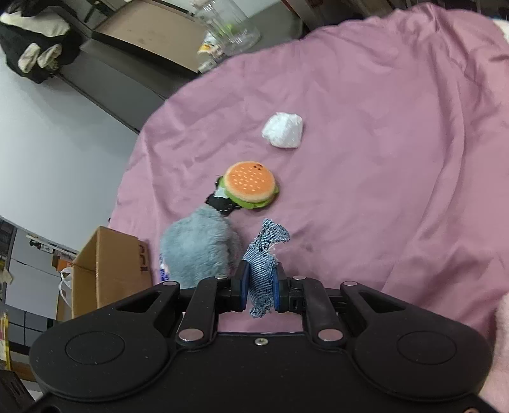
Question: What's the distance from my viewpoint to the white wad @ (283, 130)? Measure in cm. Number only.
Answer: 25.9

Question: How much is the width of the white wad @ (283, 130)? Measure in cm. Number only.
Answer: 4.9

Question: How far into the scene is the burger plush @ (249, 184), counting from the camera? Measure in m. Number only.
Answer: 0.246

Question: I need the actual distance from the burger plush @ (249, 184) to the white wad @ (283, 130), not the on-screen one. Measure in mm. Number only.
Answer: 75

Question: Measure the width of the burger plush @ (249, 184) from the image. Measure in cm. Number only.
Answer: 6.1

